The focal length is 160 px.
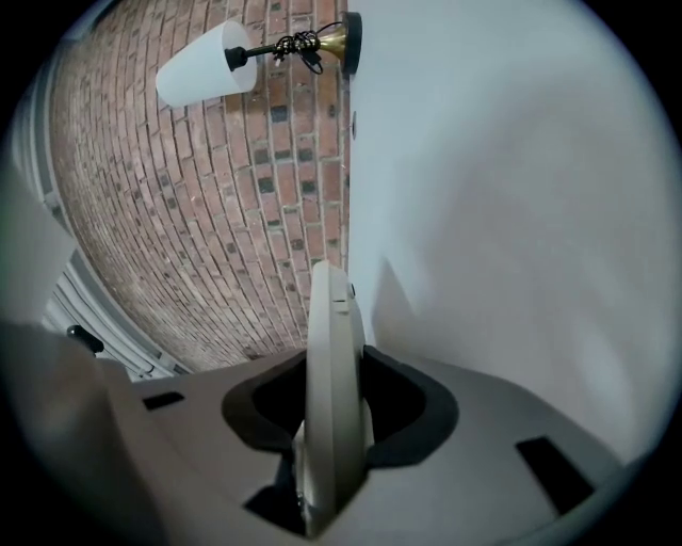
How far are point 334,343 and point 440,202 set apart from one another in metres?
0.11

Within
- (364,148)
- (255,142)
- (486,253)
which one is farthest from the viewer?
(255,142)

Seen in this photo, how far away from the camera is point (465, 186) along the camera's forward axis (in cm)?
6.6

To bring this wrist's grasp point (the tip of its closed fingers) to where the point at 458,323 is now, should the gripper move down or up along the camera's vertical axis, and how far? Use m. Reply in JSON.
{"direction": "up", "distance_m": 0.021}

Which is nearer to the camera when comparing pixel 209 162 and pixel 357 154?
pixel 357 154

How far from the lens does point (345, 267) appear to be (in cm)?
57.0

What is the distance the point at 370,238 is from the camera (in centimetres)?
26.5

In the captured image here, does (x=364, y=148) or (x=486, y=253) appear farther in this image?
(x=364, y=148)

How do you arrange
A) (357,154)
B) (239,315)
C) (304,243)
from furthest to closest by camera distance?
(239,315) > (304,243) > (357,154)

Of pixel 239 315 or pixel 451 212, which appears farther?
pixel 239 315

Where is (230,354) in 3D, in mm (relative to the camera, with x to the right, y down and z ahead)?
(-804, 614, 960)

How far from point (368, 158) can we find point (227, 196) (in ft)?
1.32

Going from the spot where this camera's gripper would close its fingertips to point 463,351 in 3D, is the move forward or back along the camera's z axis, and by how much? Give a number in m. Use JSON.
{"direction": "back", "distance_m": 0.031}

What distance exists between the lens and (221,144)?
293 millimetres

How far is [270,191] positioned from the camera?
0.39 metres

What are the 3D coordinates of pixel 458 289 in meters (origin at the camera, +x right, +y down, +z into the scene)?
(0.069, 0.011, 0.081)

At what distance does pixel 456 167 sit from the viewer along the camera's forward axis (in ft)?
0.22

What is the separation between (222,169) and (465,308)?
1.820 feet

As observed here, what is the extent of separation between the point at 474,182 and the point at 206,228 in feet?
2.07

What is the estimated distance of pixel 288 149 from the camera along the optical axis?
1.096ft

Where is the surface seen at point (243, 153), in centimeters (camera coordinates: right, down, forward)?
(-25.0, -30.3, 32.0)

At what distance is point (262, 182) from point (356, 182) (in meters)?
0.26

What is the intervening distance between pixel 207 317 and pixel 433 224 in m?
1.01

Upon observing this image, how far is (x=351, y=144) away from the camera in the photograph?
0.32 meters

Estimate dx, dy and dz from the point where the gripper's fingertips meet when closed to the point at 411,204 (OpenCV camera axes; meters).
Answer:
(0.068, -0.110, 0.018)

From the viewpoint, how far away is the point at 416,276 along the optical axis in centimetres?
13.0

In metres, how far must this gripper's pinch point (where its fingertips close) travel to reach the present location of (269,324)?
0.77
